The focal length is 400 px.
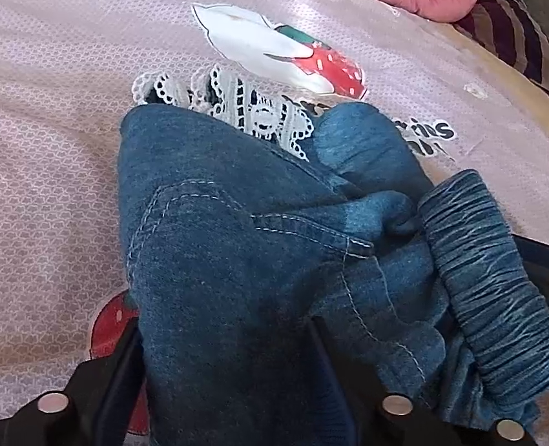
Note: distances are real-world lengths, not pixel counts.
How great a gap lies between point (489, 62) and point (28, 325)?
89.8 cm

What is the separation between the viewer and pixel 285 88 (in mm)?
281

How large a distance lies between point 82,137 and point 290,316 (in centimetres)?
14.3

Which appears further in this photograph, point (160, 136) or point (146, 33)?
point (146, 33)

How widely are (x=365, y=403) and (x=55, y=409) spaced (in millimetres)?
65

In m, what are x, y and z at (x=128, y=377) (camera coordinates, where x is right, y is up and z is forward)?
(-0.035, -0.038, 0.087)

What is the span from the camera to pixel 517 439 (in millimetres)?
62

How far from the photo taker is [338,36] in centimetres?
38.5

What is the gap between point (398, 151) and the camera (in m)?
0.215

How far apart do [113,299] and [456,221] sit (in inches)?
5.47

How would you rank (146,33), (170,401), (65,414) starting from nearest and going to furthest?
(65,414)
(170,401)
(146,33)

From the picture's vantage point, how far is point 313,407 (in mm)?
98

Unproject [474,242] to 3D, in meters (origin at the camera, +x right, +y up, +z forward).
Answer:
(0.077, -0.007, 0.138)

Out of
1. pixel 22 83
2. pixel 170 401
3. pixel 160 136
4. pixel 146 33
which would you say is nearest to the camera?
pixel 170 401

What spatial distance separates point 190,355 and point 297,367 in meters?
0.032

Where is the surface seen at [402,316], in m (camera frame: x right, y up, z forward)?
(0.044, -0.031, 0.129)

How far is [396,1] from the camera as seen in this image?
698 millimetres

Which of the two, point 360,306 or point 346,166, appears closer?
point 360,306

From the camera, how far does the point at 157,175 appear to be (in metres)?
0.121

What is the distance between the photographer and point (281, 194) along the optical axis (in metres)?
0.143

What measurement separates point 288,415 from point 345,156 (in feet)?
0.475

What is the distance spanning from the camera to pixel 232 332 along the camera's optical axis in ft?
0.340
